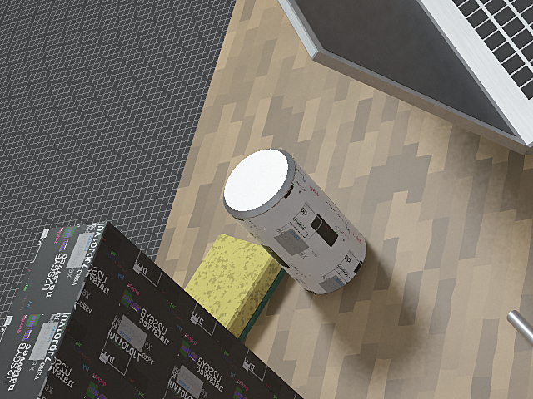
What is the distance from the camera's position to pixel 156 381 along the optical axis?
0.84 m

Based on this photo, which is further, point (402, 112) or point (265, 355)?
point (402, 112)

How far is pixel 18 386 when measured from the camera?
0.78 m

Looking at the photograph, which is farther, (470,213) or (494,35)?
(494,35)

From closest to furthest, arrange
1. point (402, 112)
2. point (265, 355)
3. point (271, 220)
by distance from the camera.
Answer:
point (271, 220) < point (265, 355) < point (402, 112)

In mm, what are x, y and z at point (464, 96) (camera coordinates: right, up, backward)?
(156, 81, -1096)

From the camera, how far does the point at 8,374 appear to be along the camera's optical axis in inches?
31.10

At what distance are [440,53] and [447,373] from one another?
286 millimetres

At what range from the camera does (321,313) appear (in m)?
1.12

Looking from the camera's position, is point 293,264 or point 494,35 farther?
point 494,35

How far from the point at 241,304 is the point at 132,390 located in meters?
0.33

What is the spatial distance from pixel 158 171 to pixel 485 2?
1388mm

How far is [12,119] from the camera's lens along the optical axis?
9.585ft

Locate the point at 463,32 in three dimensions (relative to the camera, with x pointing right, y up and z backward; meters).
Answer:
(0.172, 0.146, -1.209)

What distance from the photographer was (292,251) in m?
1.09

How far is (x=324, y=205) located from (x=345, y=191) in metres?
0.11

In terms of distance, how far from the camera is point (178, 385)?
2.823 feet

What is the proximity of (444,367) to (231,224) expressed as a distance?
11.63 inches

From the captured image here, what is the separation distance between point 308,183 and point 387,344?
13.9 cm

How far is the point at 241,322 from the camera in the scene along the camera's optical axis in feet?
3.77

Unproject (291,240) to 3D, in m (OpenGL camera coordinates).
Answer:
(0.020, -0.032, -1.077)

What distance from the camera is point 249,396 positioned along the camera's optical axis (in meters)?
0.92

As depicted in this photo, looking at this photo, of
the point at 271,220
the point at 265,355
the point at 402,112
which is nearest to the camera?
the point at 271,220
